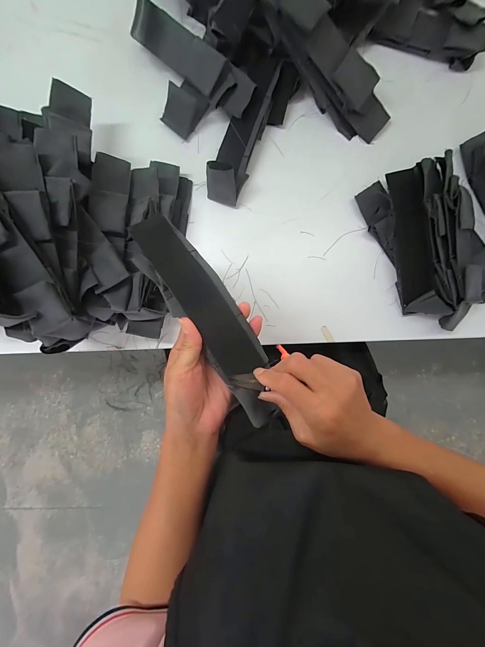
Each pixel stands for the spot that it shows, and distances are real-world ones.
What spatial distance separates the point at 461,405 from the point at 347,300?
1.17 m

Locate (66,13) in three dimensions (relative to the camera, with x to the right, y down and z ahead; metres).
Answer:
(-0.265, -0.467, 0.401)

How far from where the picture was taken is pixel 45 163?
300 mm

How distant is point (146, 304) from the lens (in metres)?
0.34

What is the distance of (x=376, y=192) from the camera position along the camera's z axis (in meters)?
0.37

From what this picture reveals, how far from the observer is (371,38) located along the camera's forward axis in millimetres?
370

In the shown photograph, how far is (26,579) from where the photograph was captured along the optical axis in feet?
4.77

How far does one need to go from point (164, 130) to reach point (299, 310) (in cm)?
33.4

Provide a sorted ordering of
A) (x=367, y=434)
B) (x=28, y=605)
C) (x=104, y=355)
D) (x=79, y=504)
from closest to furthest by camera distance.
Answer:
(x=367, y=434)
(x=104, y=355)
(x=79, y=504)
(x=28, y=605)

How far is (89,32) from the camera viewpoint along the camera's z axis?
15.84 inches

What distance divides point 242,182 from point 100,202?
0.19 meters

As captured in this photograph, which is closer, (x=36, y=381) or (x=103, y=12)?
(x=103, y=12)

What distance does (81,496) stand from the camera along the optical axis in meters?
1.32

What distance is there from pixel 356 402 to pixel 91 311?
0.33m

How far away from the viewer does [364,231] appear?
1.252ft

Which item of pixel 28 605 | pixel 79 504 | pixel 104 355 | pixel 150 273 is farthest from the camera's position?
pixel 28 605

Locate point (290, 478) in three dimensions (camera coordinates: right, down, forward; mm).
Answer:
(37, 117, 201)

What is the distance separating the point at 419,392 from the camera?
1137 mm

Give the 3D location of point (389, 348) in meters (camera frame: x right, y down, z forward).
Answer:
(0.621, 0.104, 1.123)

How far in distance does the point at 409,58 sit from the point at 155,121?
37.7 cm

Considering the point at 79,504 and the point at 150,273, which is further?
the point at 79,504

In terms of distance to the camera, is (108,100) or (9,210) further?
(108,100)

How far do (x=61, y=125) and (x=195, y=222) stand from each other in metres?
0.19
